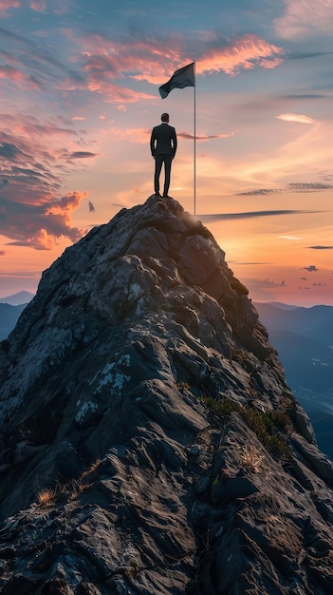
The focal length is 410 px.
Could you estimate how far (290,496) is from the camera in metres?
13.0

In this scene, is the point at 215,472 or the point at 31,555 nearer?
the point at 31,555

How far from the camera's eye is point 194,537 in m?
10.1

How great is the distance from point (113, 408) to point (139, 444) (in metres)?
2.29

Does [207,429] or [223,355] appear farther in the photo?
[223,355]

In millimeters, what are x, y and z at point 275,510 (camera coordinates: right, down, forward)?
(2881, 5625, 10766)

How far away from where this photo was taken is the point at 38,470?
1416cm

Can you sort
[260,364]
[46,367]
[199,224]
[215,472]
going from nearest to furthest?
[215,472]
[46,367]
[260,364]
[199,224]

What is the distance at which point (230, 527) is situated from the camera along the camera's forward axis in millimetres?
9734

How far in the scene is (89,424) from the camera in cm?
1442

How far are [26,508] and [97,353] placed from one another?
7829 mm

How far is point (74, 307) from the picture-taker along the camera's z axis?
74.8 ft

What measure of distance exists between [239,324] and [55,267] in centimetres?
1403

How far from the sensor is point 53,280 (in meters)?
28.9

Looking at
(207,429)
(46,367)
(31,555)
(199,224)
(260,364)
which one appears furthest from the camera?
(199,224)

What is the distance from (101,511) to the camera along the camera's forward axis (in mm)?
9258

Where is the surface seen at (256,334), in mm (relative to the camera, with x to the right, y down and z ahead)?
(6025, 2442, 27250)

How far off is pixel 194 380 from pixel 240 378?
3687 mm

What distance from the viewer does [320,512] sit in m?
13.7

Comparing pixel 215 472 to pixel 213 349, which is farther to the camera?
pixel 213 349

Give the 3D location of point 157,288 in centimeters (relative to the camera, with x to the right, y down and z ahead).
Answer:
(-51, -48, 2175)

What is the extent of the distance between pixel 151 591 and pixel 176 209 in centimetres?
2452

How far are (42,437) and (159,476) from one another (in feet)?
24.8
